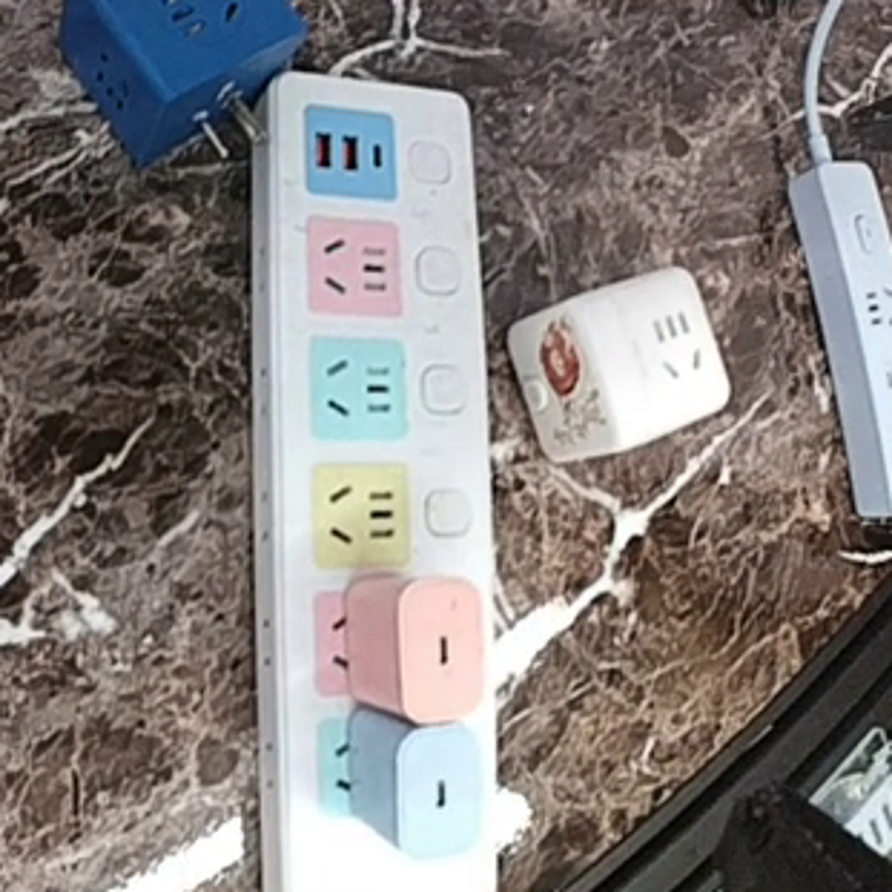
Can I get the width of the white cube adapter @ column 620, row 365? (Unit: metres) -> The width across the white cube adapter @ column 620, row 365 works out to 0.074 metres.
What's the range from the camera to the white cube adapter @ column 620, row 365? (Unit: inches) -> From where the picture was taken, the white cube adapter @ column 620, row 365 is about 12.9 inches away.
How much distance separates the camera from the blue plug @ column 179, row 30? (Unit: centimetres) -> The z-distance from the camera to the blue plug @ column 179, row 30 is 30.2 centimetres.
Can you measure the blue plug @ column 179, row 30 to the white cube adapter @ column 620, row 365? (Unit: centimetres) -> Between the blue plug @ column 179, row 30 and the white cube adapter @ column 620, row 365, the distance is 18.5 centimetres.
